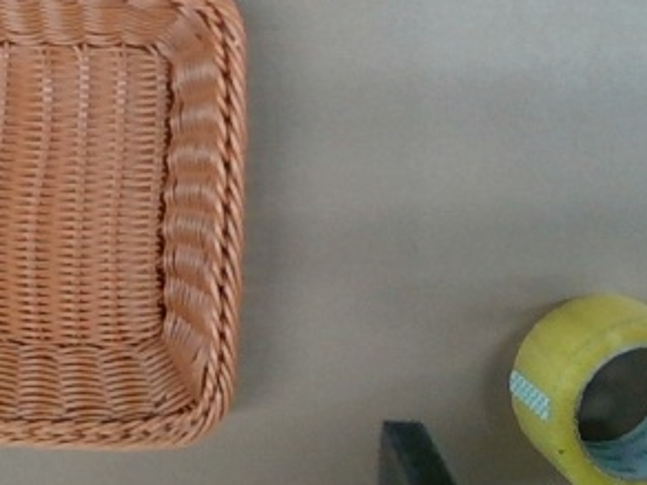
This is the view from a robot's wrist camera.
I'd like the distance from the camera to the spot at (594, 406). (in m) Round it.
Around 0.57 m.
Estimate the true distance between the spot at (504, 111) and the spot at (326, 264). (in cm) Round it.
Around 14 cm.
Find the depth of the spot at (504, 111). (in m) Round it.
Around 0.52 m.
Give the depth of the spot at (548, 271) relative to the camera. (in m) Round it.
Around 0.55 m.
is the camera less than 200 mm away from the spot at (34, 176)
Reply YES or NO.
NO.
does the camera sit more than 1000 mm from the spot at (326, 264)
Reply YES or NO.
NO.
